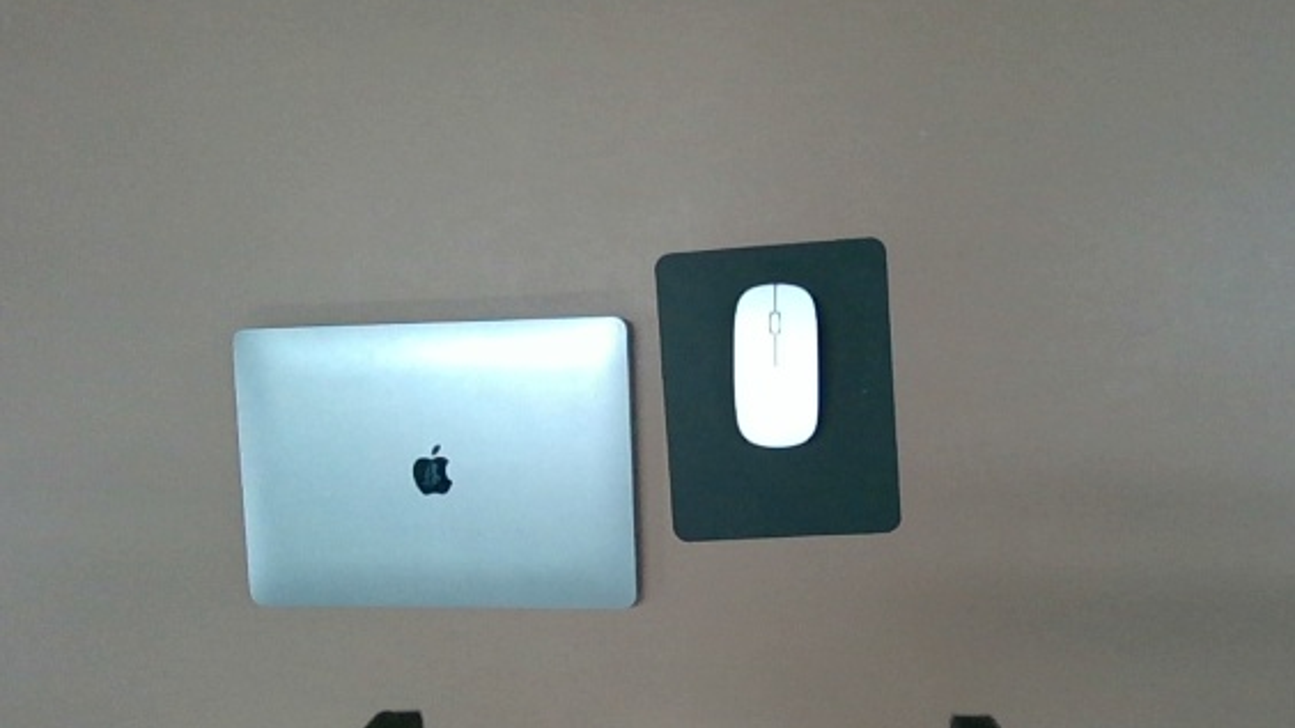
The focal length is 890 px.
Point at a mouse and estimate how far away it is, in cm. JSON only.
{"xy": [777, 368], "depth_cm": 62.1}
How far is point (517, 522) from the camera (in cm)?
65.6
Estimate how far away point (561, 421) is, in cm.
64.5
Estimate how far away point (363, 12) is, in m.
0.645
